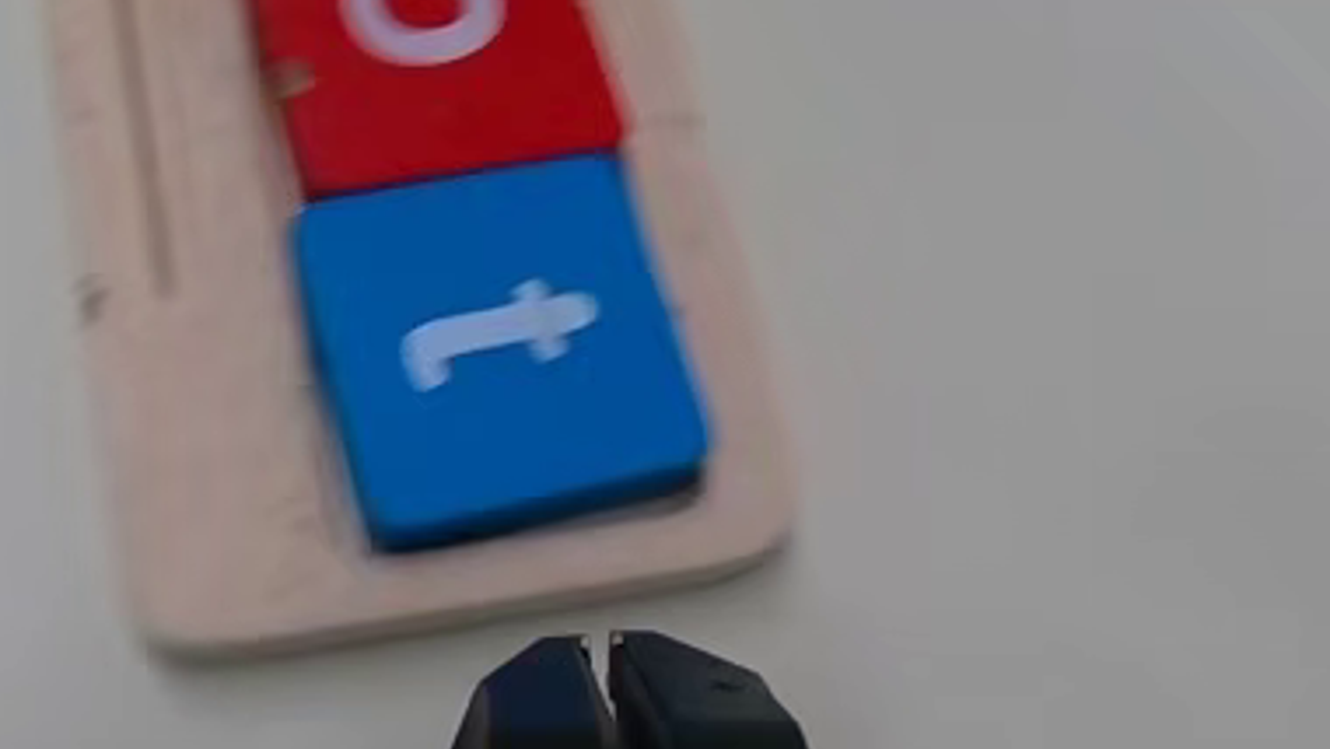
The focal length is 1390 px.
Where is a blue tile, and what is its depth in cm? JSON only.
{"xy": [495, 341], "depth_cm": 12.7}
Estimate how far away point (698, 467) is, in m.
0.13
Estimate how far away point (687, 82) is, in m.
0.14
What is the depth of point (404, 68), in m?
0.13
